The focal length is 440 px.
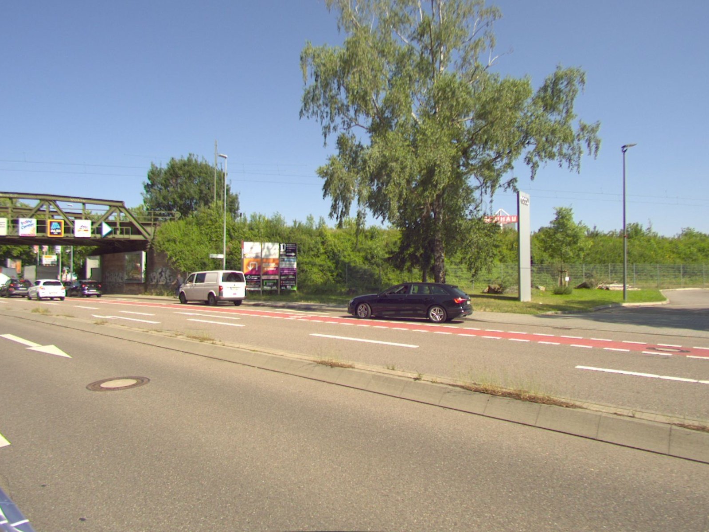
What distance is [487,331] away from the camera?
13.3 meters

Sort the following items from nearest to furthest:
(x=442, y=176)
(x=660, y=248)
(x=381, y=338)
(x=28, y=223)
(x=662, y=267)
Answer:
(x=381, y=338)
(x=442, y=176)
(x=28, y=223)
(x=662, y=267)
(x=660, y=248)

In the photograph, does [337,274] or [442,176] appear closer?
[442,176]

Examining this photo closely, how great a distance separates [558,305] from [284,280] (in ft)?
58.9

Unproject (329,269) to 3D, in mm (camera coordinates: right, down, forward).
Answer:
(-2170, 265, 38090)

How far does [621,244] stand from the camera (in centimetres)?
5143

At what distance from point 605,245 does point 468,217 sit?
29.6m

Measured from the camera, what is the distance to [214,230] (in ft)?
130

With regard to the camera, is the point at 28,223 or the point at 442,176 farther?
the point at 28,223

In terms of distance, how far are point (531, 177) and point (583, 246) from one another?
6096mm

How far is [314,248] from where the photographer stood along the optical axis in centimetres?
3989

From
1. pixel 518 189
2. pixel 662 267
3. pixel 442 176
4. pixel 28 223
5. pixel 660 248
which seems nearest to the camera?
pixel 442 176

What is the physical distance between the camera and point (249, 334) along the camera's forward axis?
1122 centimetres

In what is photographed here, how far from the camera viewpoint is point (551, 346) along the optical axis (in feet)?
32.7

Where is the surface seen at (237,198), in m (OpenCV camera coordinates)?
(-15.50, -8.68, 57.80)

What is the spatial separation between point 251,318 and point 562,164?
20499mm

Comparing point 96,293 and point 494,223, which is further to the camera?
point 96,293

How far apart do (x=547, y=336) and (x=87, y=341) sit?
37.7 feet

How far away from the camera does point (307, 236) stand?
42.2 metres

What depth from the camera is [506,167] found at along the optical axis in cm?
2796

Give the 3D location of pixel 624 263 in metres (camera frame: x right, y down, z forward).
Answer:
(26.96, -0.25, 45.66)

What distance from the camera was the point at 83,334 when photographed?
10935mm

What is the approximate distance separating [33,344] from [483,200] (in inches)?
795
